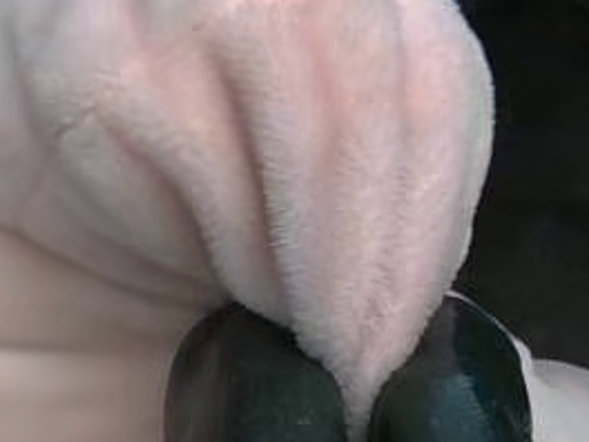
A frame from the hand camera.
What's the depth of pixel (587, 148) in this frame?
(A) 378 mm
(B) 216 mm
(A)
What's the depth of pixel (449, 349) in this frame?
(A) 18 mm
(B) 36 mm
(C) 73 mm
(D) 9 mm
(C)
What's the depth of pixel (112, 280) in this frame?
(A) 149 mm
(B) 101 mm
(B)
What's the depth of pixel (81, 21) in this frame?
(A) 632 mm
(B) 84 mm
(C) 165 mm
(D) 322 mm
(B)
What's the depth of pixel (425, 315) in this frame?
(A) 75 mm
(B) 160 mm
(A)
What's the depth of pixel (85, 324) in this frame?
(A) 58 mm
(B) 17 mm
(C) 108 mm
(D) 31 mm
(C)
